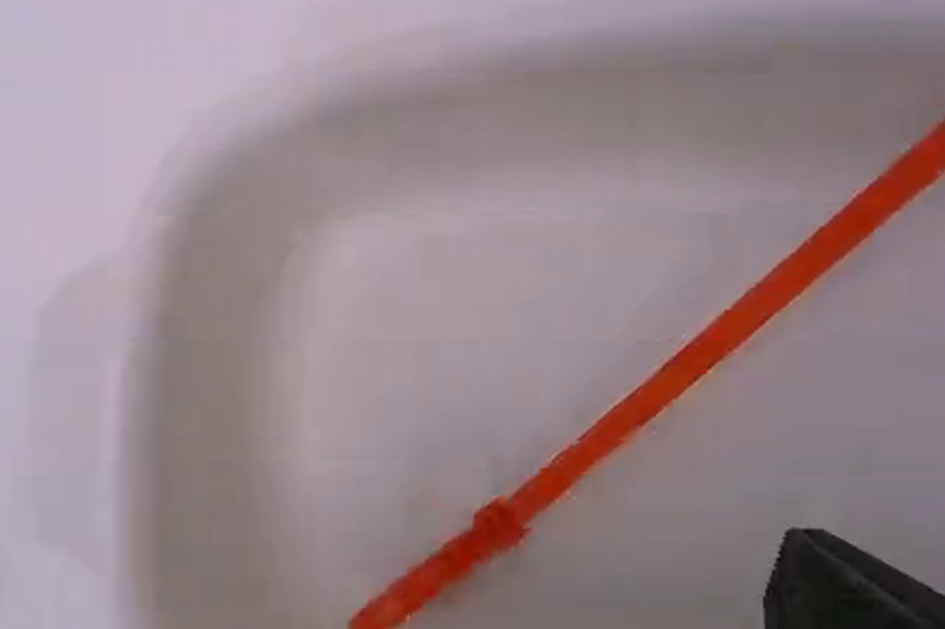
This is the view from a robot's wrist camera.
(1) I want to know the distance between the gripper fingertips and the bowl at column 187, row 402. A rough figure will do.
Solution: 13 centimetres
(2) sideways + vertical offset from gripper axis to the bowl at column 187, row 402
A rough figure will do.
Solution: 5 centimetres left; 5 centimetres down
